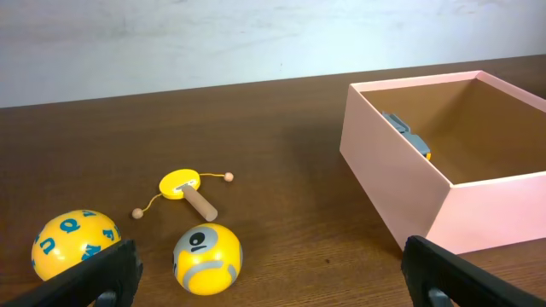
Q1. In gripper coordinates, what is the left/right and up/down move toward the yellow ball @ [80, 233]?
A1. left: 6.2 inches; down: 3.3 inches

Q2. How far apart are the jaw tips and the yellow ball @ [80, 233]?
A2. 8.1 inches

